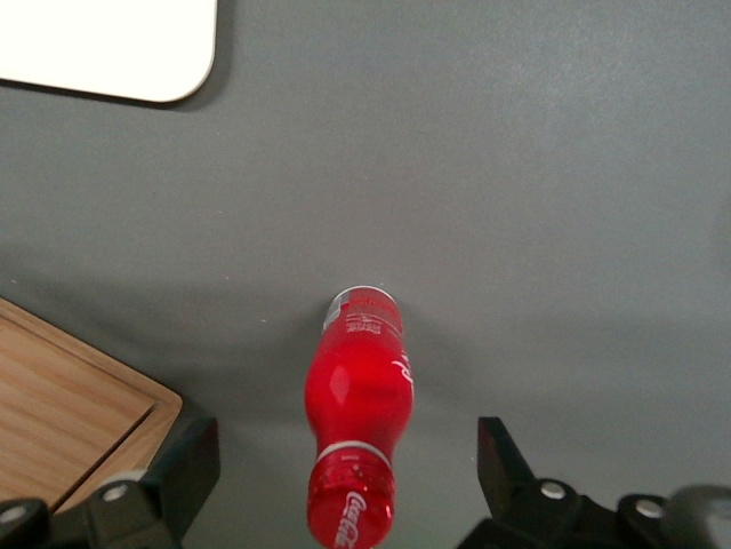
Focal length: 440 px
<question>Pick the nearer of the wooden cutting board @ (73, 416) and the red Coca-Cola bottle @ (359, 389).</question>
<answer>the red Coca-Cola bottle</answer>
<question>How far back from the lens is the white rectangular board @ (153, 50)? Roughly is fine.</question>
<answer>27 centimetres</answer>
